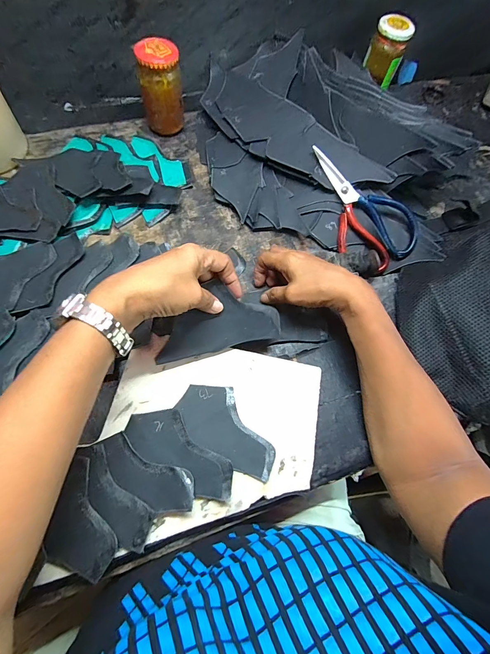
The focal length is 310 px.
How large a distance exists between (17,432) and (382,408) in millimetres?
315

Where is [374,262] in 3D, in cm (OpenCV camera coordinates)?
(17.6, -8.8, 41.6)

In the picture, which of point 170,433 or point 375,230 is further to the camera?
point 375,230

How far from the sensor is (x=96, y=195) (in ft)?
1.385

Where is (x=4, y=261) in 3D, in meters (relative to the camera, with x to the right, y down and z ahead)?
(-0.300, -0.081, 0.382)

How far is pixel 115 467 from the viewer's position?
0.956 feet

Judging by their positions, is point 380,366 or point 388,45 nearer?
point 380,366

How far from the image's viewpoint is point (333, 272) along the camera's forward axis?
33.9 centimetres

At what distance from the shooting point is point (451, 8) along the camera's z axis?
57.0 centimetres

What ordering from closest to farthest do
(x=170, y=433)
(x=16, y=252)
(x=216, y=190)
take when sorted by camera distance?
1. (x=170, y=433)
2. (x=16, y=252)
3. (x=216, y=190)

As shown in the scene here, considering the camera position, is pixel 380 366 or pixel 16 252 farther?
pixel 16 252

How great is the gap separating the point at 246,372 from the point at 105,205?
0.316m

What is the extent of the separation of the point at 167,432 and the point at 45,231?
1.008 feet

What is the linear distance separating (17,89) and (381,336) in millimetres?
641

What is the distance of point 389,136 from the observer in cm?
43.0

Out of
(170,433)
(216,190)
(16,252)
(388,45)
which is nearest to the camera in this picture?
(170,433)

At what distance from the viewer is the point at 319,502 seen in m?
0.392

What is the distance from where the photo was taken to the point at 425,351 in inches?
15.01

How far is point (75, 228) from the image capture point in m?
0.416

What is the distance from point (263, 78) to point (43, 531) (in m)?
0.644

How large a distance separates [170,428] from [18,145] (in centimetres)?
48.1

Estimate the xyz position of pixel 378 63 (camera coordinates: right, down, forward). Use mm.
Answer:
(236, -465, 541)

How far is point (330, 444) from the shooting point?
352 millimetres
